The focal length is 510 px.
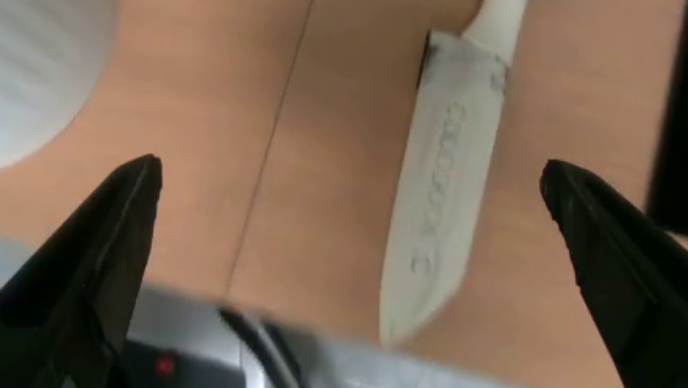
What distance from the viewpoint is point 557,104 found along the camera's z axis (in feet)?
0.950

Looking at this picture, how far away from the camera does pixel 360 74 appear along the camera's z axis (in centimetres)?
29.0

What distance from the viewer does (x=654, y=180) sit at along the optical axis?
286 mm

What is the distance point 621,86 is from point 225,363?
0.918 m

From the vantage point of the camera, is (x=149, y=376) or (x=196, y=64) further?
(x=149, y=376)

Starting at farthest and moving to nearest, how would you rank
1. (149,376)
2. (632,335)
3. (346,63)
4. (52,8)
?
(149,376) → (346,63) → (52,8) → (632,335)

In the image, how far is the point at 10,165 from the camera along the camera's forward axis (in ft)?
0.910

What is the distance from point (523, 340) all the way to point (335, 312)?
4.02 inches

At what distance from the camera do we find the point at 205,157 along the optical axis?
283 mm

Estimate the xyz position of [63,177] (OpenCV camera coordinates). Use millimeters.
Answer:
(-159, -9, 279)

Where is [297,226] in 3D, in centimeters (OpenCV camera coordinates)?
(-2.6, 1.7, 28.0)

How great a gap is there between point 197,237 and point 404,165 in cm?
12.0

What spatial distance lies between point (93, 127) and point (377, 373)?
0.925 metres

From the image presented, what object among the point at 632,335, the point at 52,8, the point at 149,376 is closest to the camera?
the point at 632,335

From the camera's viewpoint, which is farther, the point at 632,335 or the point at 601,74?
the point at 601,74

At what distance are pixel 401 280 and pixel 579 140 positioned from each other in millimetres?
127

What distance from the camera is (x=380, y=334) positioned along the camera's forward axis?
0.908 feet

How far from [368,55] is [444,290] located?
13.7 cm

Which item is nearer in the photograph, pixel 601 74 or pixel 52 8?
pixel 52 8

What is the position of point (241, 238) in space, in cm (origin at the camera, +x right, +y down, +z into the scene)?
(-5.7, 2.4, 27.9)

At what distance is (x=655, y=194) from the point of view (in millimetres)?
285

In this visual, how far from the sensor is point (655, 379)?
0.087 meters

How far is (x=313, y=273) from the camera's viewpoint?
0.279 m
